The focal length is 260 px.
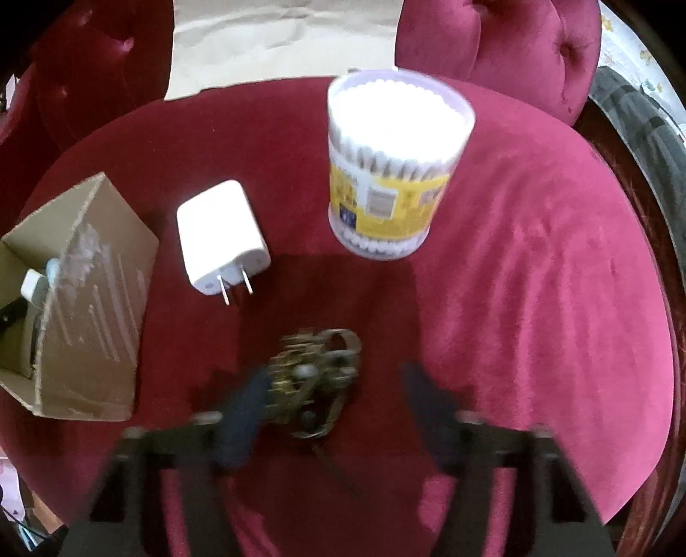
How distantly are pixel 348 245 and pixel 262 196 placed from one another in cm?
6.6

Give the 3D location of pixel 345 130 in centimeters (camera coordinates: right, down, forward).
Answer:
(0.3, -5.6, 7.5)

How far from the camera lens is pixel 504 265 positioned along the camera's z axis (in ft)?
0.455

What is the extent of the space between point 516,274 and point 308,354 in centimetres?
13.3

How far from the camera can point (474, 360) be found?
12.0 centimetres

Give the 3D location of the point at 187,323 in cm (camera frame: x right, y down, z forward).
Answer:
(-8.1, 1.4, 12.5)

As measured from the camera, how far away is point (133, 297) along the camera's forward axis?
11.6 centimetres

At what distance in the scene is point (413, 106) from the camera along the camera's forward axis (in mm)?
77

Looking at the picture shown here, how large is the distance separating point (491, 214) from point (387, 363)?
0.404 feet

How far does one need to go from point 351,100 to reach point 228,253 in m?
0.085

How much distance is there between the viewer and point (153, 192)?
6.19 inches

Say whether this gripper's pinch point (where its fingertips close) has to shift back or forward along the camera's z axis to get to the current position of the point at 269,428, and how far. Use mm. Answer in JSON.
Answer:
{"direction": "back", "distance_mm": 20}

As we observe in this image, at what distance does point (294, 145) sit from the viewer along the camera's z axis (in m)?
0.169

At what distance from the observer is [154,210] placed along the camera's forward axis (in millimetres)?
151

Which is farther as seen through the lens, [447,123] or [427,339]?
[427,339]

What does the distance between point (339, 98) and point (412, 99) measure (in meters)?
0.029

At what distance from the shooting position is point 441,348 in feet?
0.401

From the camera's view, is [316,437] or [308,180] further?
[308,180]

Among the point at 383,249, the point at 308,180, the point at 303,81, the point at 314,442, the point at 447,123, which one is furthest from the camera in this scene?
the point at 303,81

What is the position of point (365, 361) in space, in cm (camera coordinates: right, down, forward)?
(1.3, 3.0, 12.0)

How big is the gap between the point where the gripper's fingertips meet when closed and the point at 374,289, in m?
0.044

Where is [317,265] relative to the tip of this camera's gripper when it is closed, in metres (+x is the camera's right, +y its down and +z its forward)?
(-0.012, -0.053, 0.008)

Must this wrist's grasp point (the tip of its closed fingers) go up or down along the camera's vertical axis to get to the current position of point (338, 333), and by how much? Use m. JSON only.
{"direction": "up", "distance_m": 0.019}

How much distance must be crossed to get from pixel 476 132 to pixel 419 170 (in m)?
0.183

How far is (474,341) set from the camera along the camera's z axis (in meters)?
0.123

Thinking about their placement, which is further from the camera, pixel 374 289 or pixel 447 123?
pixel 374 289

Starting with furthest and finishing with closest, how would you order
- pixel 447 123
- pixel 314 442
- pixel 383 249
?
pixel 383 249
pixel 314 442
pixel 447 123
